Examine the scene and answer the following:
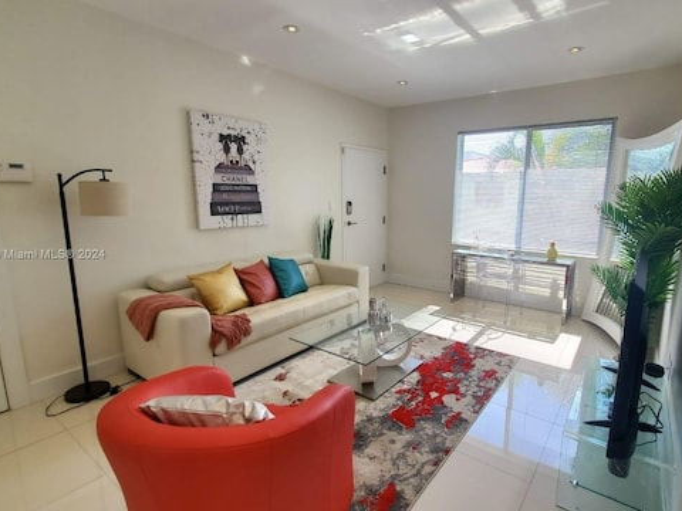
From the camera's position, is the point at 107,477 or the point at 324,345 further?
the point at 324,345

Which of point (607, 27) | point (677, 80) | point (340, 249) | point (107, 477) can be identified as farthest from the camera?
point (340, 249)

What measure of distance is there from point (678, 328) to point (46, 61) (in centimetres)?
426

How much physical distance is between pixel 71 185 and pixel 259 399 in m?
2.01

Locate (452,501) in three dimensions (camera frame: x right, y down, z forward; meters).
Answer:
(0.54, 1.17, 1.66)

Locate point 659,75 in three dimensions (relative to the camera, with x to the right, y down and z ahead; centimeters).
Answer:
(317, -178, 324)

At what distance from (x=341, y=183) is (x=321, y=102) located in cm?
102

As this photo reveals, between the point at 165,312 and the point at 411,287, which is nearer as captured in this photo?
the point at 165,312

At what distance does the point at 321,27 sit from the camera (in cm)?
281

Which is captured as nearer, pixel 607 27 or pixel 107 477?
pixel 107 477

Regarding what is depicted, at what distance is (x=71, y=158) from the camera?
2.74m

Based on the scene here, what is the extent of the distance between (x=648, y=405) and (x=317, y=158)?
386 centimetres

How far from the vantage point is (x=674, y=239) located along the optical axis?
1662 millimetres

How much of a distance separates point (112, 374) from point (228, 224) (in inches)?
60.6

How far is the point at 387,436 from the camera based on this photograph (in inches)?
83.4

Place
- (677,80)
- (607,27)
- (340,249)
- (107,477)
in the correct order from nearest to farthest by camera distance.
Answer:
(107,477) → (607,27) → (677,80) → (340,249)

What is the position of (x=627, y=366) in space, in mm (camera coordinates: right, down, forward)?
(1232, 479, 1416)

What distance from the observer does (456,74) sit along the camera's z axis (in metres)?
3.71

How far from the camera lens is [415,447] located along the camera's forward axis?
6.60ft

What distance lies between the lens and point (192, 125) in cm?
328

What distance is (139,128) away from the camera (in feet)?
9.93

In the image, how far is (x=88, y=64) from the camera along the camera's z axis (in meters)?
2.74

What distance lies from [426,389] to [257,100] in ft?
10.4
